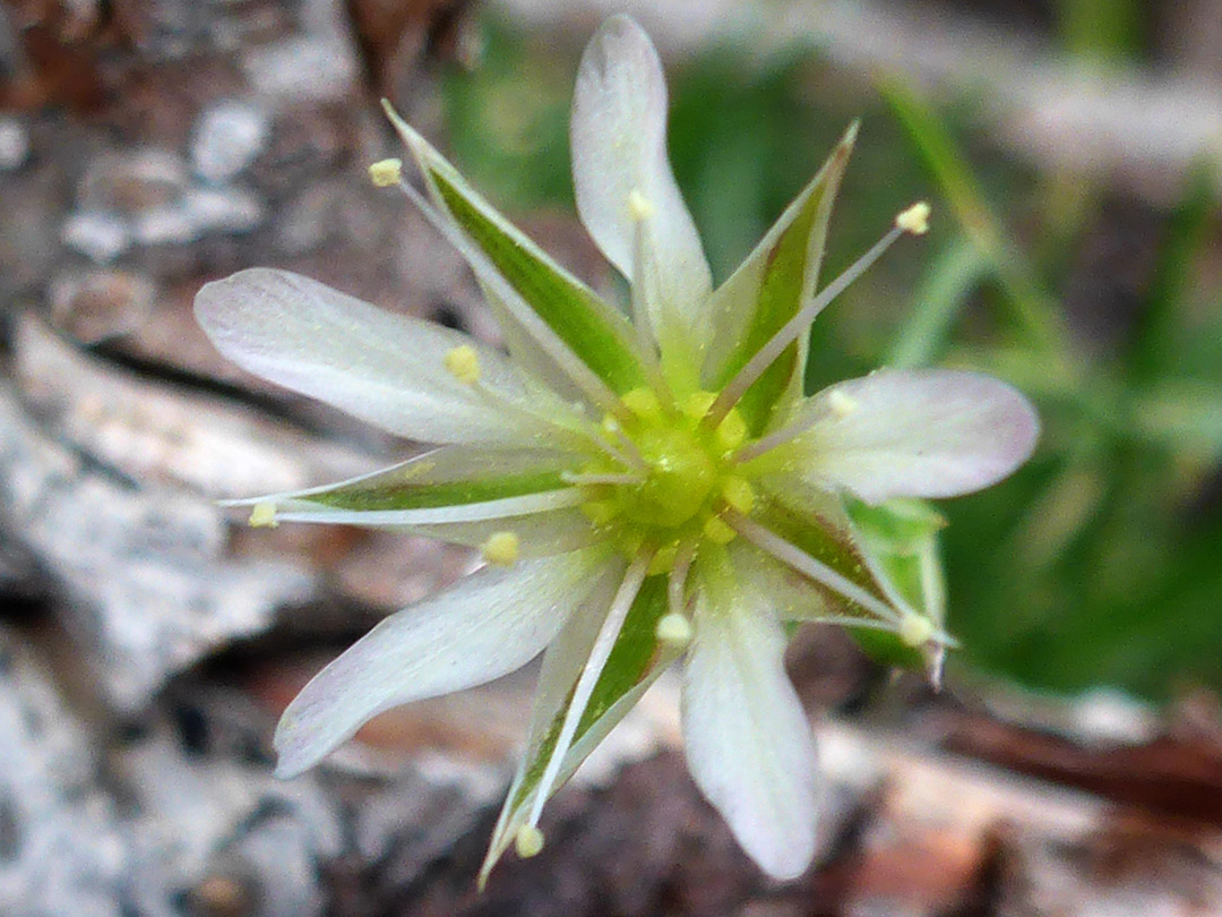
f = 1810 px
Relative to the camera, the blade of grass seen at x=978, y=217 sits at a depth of 3.7 centimeters.
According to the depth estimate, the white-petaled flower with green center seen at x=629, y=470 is 2.5 centimeters from the camera.
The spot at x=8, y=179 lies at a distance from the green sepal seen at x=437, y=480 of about 1.0 centimeters.
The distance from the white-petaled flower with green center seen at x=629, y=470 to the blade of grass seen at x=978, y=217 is 1.5 centimeters.
